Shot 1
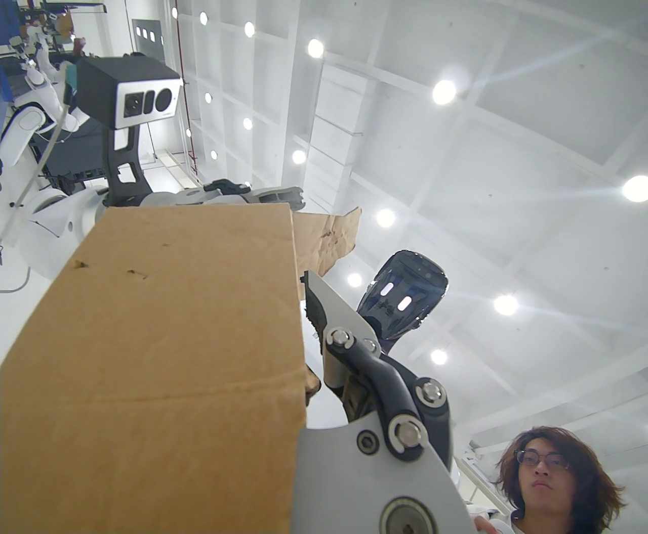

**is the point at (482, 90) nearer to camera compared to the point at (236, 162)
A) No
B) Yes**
B) Yes

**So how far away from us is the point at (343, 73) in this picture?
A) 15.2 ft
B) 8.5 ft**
A) 15.2 ft

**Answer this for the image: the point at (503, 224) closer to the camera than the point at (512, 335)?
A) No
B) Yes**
B) Yes

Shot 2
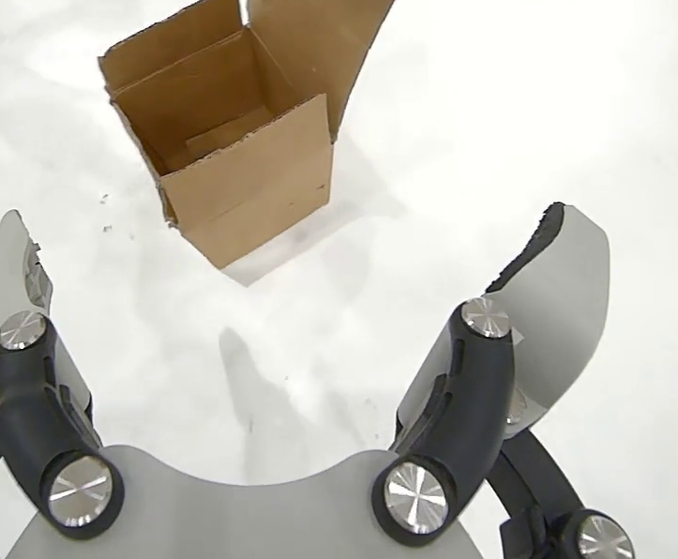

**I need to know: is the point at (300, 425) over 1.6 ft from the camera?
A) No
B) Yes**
A) No

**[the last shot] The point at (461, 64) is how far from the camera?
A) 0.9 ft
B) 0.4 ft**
A) 0.9 ft

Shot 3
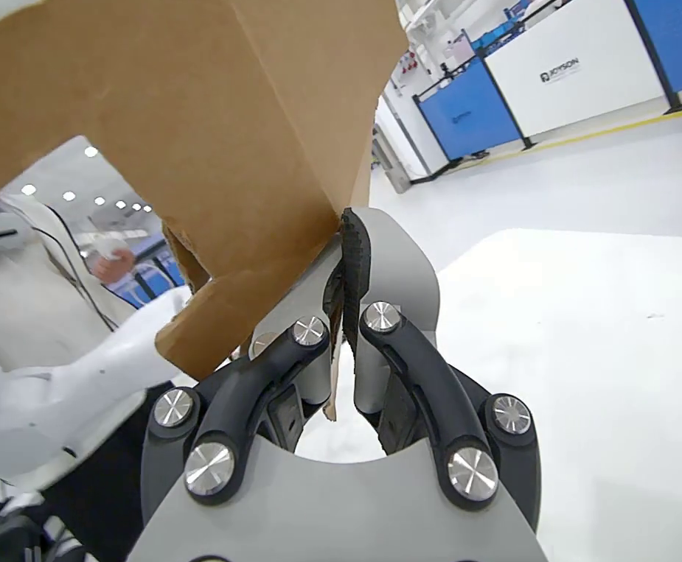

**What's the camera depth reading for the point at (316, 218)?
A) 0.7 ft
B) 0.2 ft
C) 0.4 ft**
C) 0.4 ft

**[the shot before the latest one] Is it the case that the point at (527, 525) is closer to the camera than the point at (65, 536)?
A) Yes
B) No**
B) No

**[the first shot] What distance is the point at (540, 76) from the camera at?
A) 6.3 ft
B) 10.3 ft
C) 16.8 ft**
B) 10.3 ft

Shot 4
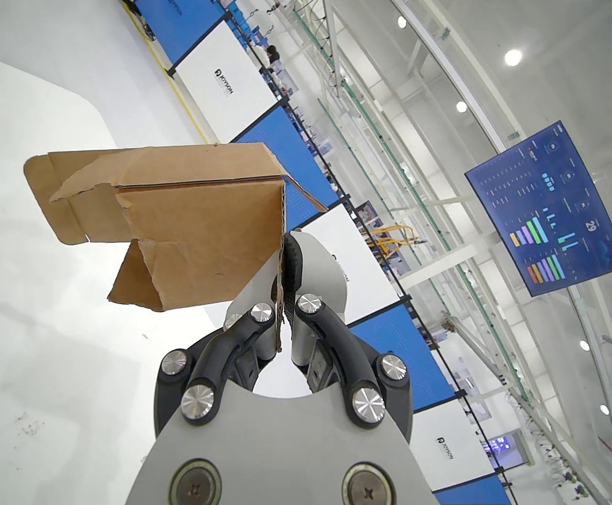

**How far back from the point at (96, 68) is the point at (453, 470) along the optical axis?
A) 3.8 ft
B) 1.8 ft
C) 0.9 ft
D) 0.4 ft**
A) 3.8 ft

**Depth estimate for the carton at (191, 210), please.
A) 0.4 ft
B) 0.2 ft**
A) 0.4 ft

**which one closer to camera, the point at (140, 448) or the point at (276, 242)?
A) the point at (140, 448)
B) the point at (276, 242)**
B) the point at (276, 242)

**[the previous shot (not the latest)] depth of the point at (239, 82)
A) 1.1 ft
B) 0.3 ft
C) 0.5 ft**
B) 0.3 ft

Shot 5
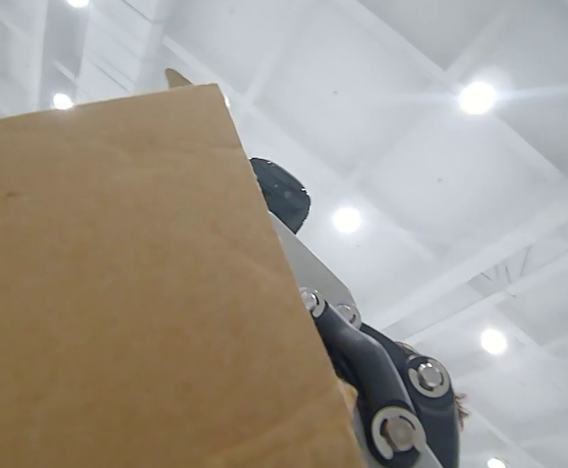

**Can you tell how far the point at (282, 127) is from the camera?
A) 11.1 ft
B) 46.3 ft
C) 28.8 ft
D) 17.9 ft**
D) 17.9 ft

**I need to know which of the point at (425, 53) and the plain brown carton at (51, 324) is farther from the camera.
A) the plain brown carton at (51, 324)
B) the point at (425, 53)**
B) the point at (425, 53)

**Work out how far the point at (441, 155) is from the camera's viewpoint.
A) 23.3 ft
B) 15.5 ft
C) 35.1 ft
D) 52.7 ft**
B) 15.5 ft

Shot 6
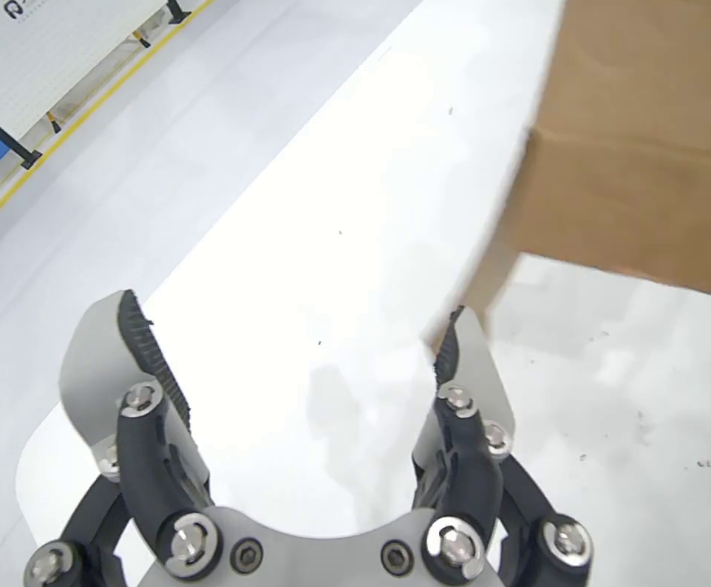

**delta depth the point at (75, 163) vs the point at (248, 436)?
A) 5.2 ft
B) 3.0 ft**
A) 5.2 ft

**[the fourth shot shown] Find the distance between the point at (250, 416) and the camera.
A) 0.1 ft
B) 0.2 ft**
B) 0.2 ft

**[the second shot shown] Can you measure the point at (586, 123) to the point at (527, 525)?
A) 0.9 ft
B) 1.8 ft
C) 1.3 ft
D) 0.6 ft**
A) 0.9 ft

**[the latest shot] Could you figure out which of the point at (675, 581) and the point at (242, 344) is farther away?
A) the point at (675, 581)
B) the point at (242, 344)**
B) the point at (242, 344)

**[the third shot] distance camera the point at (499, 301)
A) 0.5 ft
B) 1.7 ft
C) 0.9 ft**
B) 1.7 ft

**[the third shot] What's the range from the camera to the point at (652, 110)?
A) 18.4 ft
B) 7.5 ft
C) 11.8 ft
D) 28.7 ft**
B) 7.5 ft

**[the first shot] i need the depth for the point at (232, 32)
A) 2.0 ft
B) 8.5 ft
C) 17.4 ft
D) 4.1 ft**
C) 17.4 ft

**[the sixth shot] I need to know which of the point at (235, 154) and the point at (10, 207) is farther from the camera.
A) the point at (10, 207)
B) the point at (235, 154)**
A) the point at (10, 207)

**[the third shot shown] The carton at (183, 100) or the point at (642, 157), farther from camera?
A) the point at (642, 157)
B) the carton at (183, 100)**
A) the point at (642, 157)

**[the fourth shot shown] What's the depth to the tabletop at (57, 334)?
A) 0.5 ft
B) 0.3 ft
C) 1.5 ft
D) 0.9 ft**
D) 0.9 ft

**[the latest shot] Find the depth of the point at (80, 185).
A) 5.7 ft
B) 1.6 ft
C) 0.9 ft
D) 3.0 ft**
A) 5.7 ft

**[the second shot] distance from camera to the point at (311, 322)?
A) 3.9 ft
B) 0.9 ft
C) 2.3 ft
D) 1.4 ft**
B) 0.9 ft

